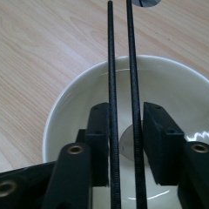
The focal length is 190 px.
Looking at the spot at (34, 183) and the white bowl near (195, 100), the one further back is the white bowl near (195, 100).
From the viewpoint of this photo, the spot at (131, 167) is 16.7 centimeters away.
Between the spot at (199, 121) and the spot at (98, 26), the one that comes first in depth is the spot at (199, 121).
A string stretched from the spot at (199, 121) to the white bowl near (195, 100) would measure 1.7 centimeters.
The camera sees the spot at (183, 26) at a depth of 24.3 centimeters.
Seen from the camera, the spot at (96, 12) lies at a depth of 25.6 centimeters.
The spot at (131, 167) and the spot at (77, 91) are 8.5 centimeters apart.
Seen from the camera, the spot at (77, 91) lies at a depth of 13.1 centimeters.
